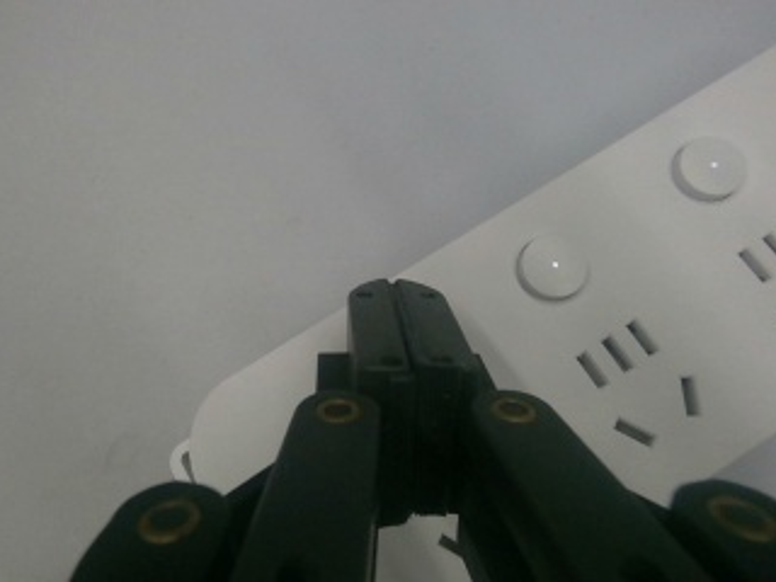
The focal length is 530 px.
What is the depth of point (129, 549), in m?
0.049
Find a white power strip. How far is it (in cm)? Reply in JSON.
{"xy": [646, 289], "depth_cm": 11.1}
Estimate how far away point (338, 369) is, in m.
0.086
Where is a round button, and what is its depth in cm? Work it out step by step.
Pixel: (551, 263)
Opposite edges: (527, 246), (573, 292)
Size in pixels = √((573 − 527)² + (292 − 246)²) = 65 px
True size ≈ 1.4 cm
Distance = focal length × true size / size in pixels = 530 × 1.4 / 65 = 11.4 cm
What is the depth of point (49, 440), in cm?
14.3
